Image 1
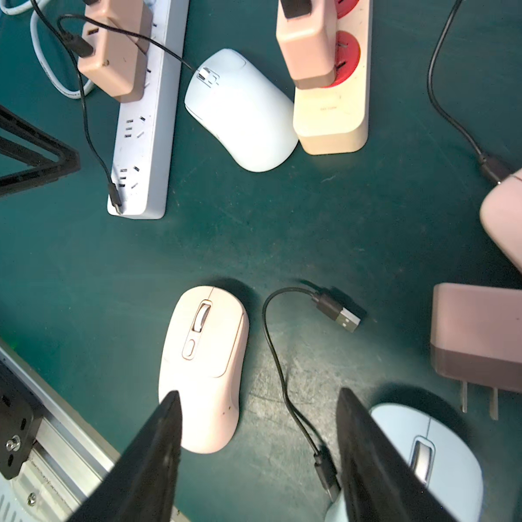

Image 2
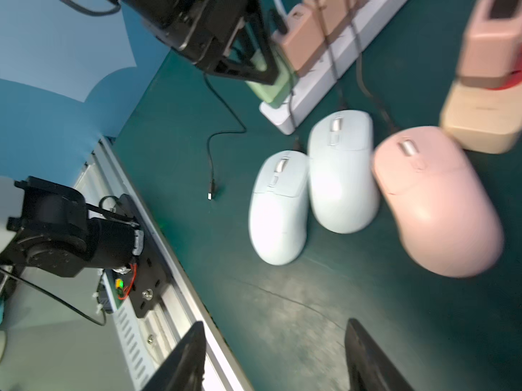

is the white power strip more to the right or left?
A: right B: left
A
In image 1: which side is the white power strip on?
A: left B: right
A
